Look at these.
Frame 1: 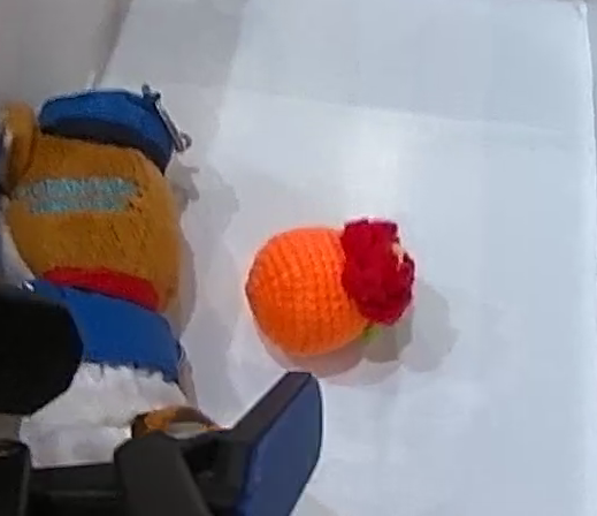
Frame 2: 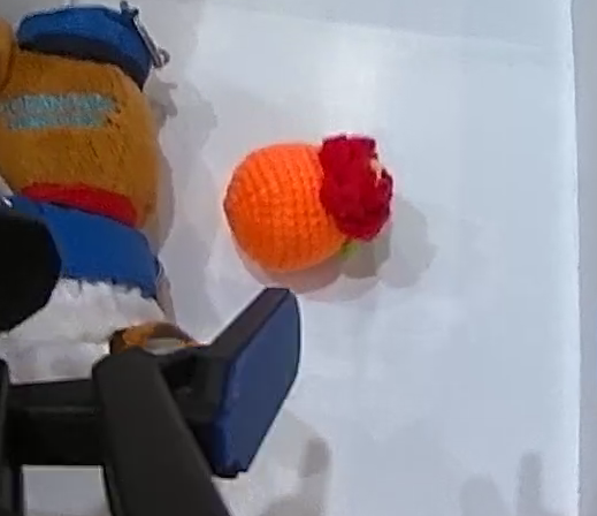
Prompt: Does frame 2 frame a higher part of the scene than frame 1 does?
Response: no

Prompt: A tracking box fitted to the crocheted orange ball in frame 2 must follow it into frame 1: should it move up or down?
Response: down

